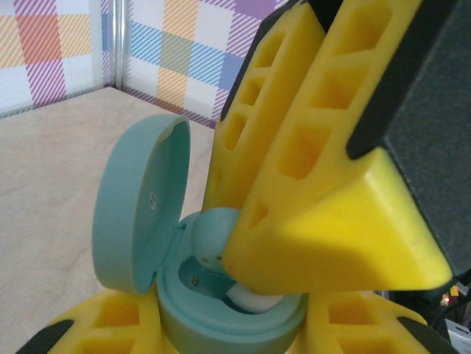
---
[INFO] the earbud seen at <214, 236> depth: 61 mm.
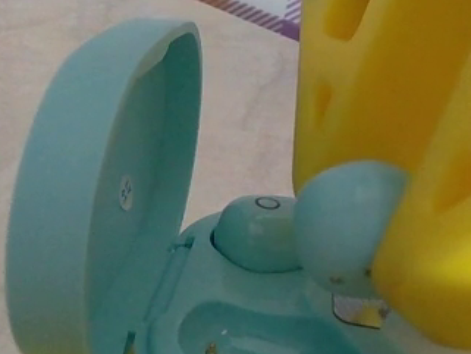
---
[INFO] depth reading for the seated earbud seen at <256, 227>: 90 mm.
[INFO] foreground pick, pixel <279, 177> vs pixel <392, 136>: Pixel <392, 136>.
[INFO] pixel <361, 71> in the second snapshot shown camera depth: 65 mm.
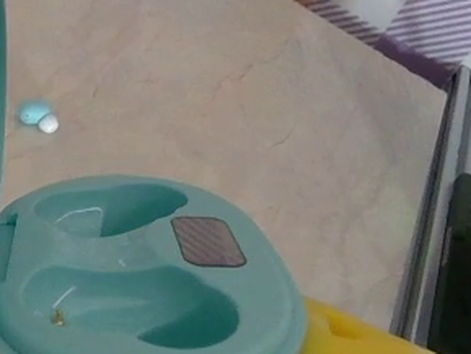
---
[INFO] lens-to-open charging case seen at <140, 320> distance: 76 mm.
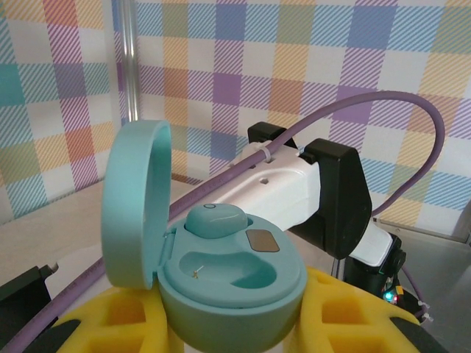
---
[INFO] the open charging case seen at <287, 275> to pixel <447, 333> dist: 570 mm.
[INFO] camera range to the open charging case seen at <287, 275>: 68 mm.
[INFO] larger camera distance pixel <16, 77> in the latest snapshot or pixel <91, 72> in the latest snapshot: Pixel <91, 72> in the latest snapshot.
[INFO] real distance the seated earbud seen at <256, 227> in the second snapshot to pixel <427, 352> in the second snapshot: 35 mm.
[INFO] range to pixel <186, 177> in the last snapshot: 1018 mm.
